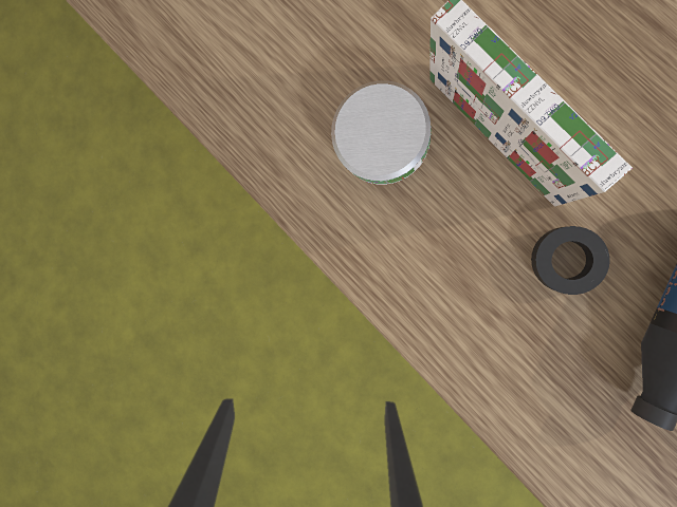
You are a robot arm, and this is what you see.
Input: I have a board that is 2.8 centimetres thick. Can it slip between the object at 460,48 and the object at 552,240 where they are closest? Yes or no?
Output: No.
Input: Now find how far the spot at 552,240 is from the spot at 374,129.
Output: 17.4 centimetres.
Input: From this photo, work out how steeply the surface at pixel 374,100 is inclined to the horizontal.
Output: 0 degrees.
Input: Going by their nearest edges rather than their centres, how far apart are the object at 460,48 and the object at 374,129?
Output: 2.2 centimetres.
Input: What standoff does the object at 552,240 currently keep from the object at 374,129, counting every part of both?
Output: 12.1 centimetres.
